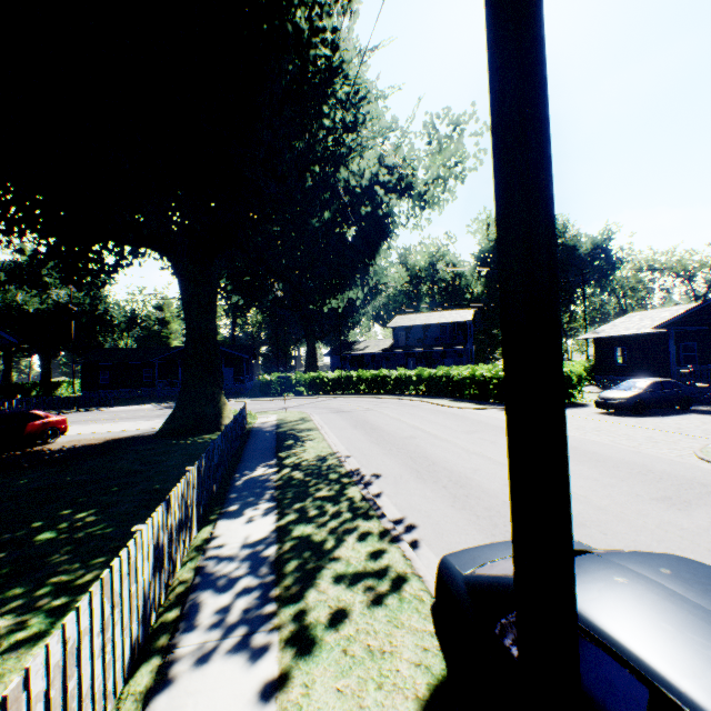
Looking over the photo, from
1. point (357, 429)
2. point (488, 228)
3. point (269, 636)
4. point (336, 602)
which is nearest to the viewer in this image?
point (269, 636)

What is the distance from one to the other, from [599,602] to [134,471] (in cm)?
1254

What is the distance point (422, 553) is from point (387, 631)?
1.93 metres

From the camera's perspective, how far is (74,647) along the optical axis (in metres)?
2.69

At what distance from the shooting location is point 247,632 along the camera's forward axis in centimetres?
404

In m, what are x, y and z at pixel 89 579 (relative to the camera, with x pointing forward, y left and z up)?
(5.40, 4.04, -3.40)

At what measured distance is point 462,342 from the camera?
153 ft

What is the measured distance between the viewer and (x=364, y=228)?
55.9 feet

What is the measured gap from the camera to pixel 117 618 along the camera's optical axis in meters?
3.38

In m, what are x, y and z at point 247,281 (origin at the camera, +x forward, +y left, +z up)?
(22.97, 7.00, 4.77)

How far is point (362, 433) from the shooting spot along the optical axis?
15.6 m

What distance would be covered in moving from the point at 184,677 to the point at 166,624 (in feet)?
3.01

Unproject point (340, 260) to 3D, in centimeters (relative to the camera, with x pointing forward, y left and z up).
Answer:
(1892, 80, 506)

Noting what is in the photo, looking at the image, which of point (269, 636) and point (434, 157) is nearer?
point (269, 636)

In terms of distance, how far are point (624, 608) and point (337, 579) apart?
3815mm

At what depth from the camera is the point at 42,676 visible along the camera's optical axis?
232cm

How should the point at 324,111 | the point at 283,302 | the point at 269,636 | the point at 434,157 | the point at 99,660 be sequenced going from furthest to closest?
the point at 283,302 > the point at 434,157 > the point at 324,111 > the point at 269,636 > the point at 99,660

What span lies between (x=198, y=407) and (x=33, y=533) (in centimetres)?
1044

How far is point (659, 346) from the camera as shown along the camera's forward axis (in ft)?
87.4

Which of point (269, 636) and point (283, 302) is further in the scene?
point (283, 302)

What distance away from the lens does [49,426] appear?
16234 millimetres

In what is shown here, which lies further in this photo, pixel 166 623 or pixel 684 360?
pixel 684 360

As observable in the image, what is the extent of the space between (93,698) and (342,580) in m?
2.82
